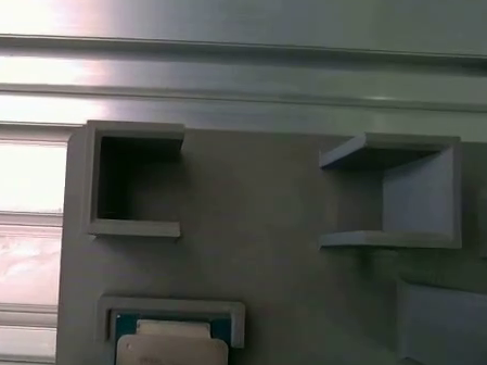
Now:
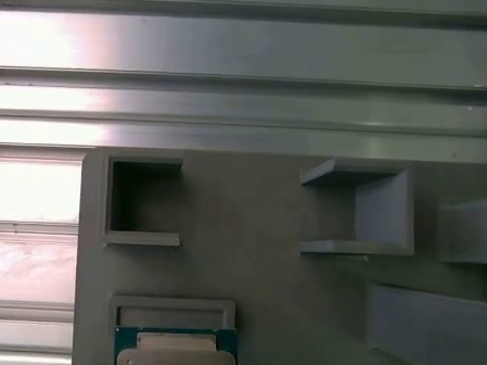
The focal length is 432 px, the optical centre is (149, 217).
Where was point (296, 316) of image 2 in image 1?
[315, 320]
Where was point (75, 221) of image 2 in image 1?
[60, 210]
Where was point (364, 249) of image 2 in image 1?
[402, 241]
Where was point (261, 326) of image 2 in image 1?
[275, 331]
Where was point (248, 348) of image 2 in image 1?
[260, 357]
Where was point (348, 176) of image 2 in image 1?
[379, 156]
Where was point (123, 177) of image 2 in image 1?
[114, 159]
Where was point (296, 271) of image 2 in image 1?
[315, 267]
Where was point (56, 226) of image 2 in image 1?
[39, 216]
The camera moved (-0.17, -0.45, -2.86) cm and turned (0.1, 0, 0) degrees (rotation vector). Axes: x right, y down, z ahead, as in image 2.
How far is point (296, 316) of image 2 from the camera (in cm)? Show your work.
Match in image 1: (315, 320)
Lens distortion: small
Without the rotation = (315, 320) rotated by (-0.1, 0, 0) degrees = (315, 321)
Parallax in x = 315 − 296 = 19 px
Pixels from centre = 315 − 149 = 166 px
Depth = (focal length × move right − pixels from centre × move ahead) ÷ parallax = (432 × (-0.17) − 166 × (-2.86)) ÷ 19 = (-73.44 − (-474.76)) ÷ 19 = 401.32 ÷ 19 = 21.1 cm
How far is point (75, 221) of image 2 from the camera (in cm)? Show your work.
Match in image 1: (60, 210)
Lens distortion: small
Without the rotation = (60, 210) rotated by (-0.1, 0, 0) degrees = (60, 211)
Parallax in x = 60 − 75 = -15 px
Pixels from centre = 60 − 149 = -89 px
Depth = (focal length × move right − pixels from centre × move ahead) ÷ parallax = (432 × (-0.17) − (-89) × (-2.86)) ÷ (-15) = (-73.44 − 254.54) ÷ (-15) = -327.98 ÷ (-15) = 21.9 cm
